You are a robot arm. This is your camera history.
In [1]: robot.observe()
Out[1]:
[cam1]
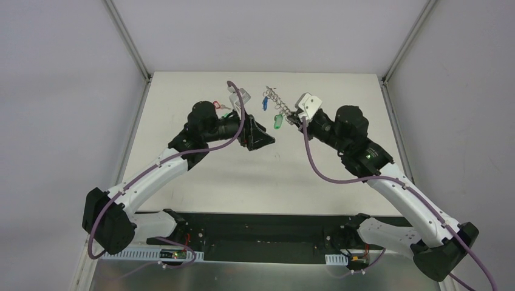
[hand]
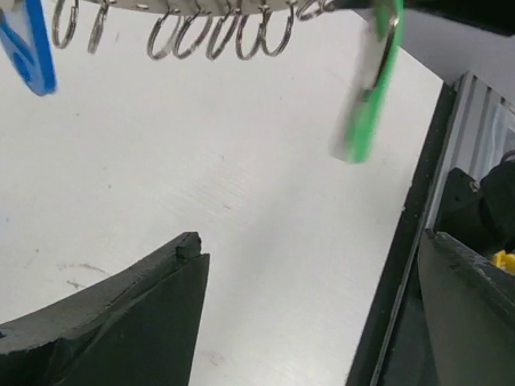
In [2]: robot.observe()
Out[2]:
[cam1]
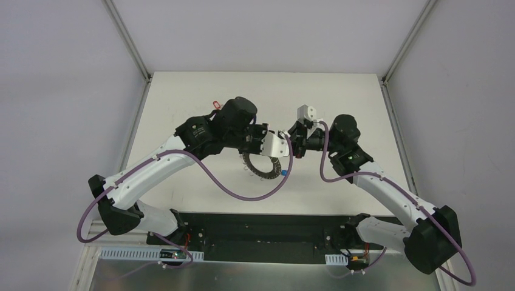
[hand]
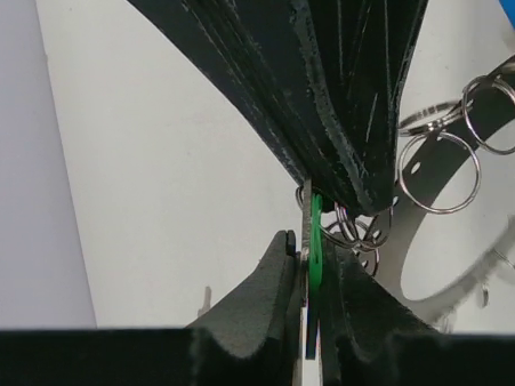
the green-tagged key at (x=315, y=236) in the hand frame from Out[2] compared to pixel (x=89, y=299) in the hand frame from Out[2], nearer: the green-tagged key at (x=315, y=236) in the hand frame from Out[2]
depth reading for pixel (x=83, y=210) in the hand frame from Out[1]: 410 mm
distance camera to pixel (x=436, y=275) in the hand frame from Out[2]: 406 mm
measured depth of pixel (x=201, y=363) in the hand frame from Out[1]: 393 mm
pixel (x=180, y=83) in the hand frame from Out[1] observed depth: 503 mm
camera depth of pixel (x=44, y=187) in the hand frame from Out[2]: 681 mm
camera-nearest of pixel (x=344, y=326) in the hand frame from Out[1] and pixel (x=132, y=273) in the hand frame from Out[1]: pixel (x=132, y=273) in the hand frame from Out[1]
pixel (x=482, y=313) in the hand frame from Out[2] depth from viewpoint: 388 mm
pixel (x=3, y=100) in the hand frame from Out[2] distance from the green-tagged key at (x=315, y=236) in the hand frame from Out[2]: 624 mm
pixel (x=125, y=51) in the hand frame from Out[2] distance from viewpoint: 590 mm
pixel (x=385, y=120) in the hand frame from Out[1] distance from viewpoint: 606 mm
